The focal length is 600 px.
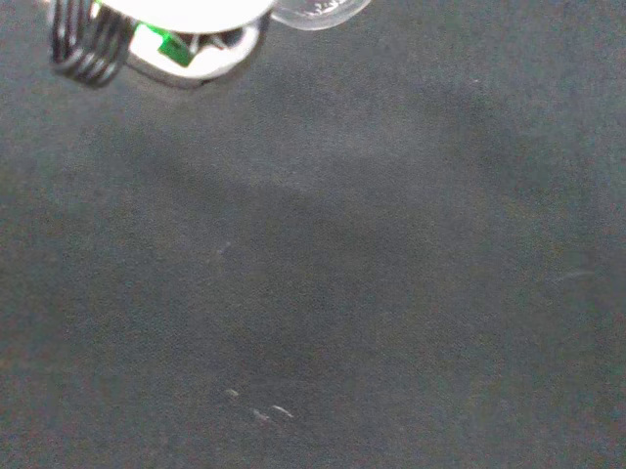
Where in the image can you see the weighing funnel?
[318,11]

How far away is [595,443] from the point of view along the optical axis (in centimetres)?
17.8

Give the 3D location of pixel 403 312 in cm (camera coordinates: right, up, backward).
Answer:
(2.7, -2.3, -18.2)

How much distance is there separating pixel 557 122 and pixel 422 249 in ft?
0.241

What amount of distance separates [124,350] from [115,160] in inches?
2.29

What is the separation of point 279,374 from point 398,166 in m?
0.079

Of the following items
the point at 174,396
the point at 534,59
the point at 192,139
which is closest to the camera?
the point at 174,396

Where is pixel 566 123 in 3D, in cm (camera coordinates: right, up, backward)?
(9.0, 4.0, -21.6)

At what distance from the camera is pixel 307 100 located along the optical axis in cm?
20.2

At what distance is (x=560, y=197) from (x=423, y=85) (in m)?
0.061

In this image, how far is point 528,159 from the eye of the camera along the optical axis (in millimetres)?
208

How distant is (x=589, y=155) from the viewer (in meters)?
0.212

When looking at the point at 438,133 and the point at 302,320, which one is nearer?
the point at 302,320

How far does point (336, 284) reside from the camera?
18.1 cm

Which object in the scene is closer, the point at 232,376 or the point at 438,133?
the point at 232,376

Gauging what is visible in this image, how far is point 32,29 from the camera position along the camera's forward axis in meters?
0.194

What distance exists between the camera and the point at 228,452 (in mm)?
160

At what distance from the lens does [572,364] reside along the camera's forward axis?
18.5cm
